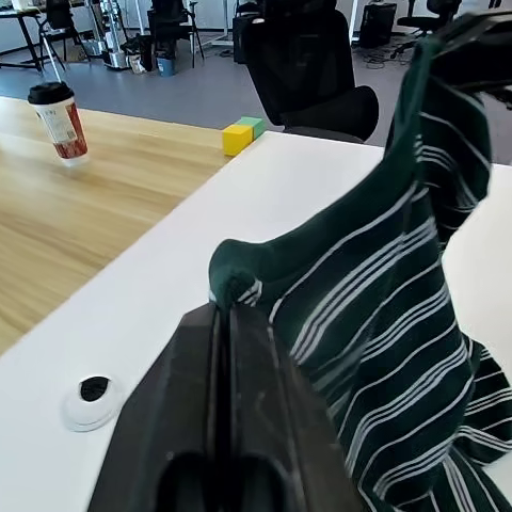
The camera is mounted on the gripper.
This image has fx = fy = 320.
Say which is more distant from the camera: the T-shirt at x=378, y=320 or the paper cup at x=59, y=120.
A: the paper cup
B: the T-shirt

A

How broad is the yellow block at x=239, y=138?
A: 6.1 cm
B: 12.1 cm

A

Looking at this photo, what's the depth of the yellow block at x=239, y=138?
A: 112.1 cm
B: 196.2 cm
C: 64.0 cm

C

